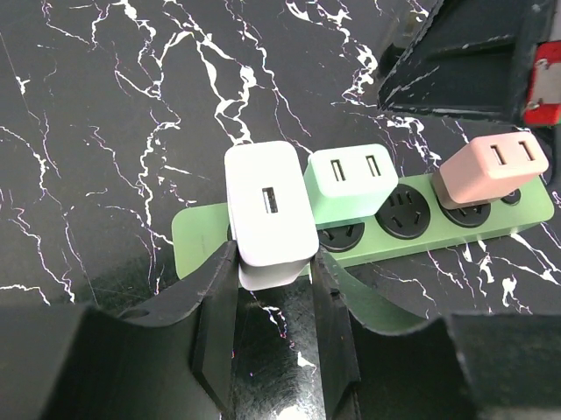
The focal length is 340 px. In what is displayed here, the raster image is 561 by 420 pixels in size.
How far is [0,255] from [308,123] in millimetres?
217

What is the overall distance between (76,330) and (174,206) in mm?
196

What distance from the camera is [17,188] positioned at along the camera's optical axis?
0.699 ft

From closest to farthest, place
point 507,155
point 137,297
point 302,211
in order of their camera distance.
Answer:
point 302,211, point 507,155, point 137,297

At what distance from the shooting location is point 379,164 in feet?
0.538

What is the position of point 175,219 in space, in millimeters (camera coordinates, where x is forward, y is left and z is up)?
(194, 60, -3)

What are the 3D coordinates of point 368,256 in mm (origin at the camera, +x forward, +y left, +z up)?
(205, -52, -26)

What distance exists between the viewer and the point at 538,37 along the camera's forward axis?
0.308 ft

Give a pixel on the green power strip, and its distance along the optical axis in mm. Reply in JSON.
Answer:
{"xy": [195, 238], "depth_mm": 191}

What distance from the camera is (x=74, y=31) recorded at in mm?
261

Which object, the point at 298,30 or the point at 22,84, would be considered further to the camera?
the point at 298,30

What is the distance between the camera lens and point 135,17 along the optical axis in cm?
27.4

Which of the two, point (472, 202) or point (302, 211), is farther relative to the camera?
point (472, 202)

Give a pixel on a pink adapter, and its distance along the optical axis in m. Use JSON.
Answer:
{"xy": [486, 166], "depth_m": 0.177}

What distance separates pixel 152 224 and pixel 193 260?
0.162 ft

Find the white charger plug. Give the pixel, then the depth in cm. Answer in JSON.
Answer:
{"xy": [270, 210], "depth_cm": 13.9}

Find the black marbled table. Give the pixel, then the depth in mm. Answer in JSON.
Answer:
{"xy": [105, 131], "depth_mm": 235}

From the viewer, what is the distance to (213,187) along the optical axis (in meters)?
0.232

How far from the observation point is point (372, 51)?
11.70 inches

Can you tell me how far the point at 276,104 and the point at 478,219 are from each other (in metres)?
0.163

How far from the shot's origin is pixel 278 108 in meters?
0.262
